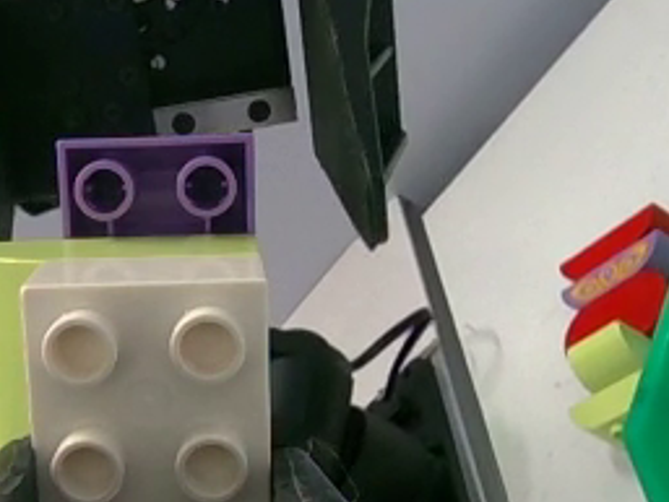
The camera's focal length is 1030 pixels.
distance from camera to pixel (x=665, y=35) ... 672 mm
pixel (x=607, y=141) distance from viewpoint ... 666 mm
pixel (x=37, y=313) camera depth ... 126 mm
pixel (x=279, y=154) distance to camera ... 841 mm
